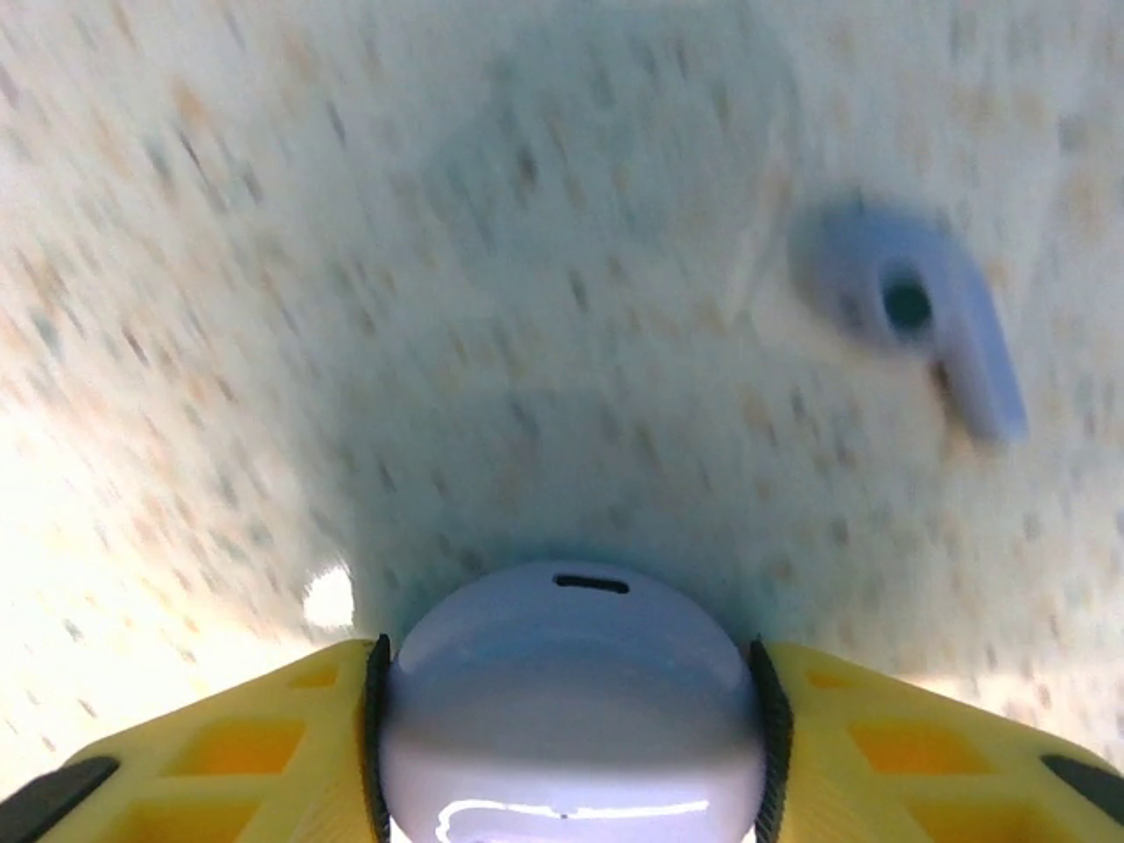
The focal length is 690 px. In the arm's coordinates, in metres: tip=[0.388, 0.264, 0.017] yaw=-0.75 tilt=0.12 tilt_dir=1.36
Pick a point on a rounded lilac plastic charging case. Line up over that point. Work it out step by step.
Rounded lilac plastic charging case: pixel (571, 677)
Where the gripper would land: (574, 683)
Offset right in the picture ~ 0.001 m
Offset up in the picture ~ 0.013 m
Picture right, in the arm's axes = (cos(yaw), sin(yaw)) = (cos(-0.75), sin(-0.75)) = (0.732, -0.682)
Picture up, in the arm's axes = (-sin(yaw), cos(yaw)) = (0.682, 0.732)
Move = offset right * picture right + offset up * picture up = 0.001 * (0.732, -0.682) + 0.013 * (0.682, 0.732) = (0.010, 0.009) m
New position = tip + move = (0.388, 0.264) + (0.010, 0.009) = (0.398, 0.273) m
Distance to move = sqrt(0.010**2 + 0.009**2) = 0.013 m
Lined up to begin with (within 0.02 m)? 0.013 < 0.02, so yes
